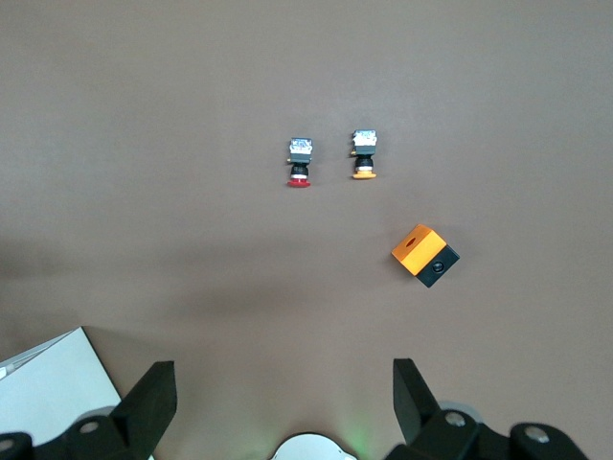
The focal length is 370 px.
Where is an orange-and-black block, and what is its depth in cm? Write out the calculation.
Location: (424, 253)
Edges: (407, 237), (444, 272)
Size in the image = sqrt((444 - 407)^2 + (272 - 237)^2) = 51 px
Real size ≈ 8.6 cm
Depth = focal length * real size / size in the image = 370 * 8.6 / 51 = 62.4 cm
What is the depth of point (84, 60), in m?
0.610
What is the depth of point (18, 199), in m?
0.648
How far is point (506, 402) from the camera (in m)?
0.709
